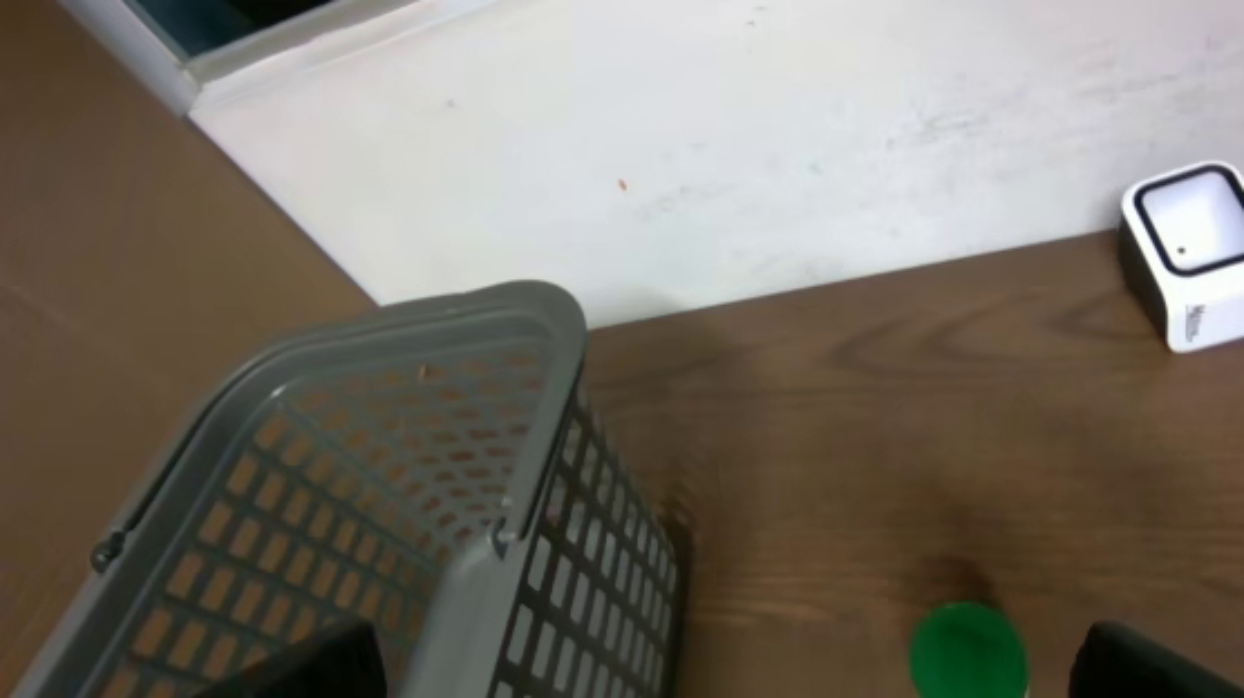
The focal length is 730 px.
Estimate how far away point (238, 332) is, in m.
0.661
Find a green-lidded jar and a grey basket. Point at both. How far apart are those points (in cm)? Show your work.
Green-lidded jar: pixel (967, 647), depth ≈ 41.6 cm
Grey basket: pixel (390, 484), depth ≈ 57.8 cm
Difference across the image ≈ 41.3 cm
Depth difference = 57.8 − 41.6 = 16.2 cm
Straight-line distance = √(difference across the image² + depth difference²) = √(41.3² + 16.2²) = 44.4 cm
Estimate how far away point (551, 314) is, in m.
0.409
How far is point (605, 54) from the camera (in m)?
0.576
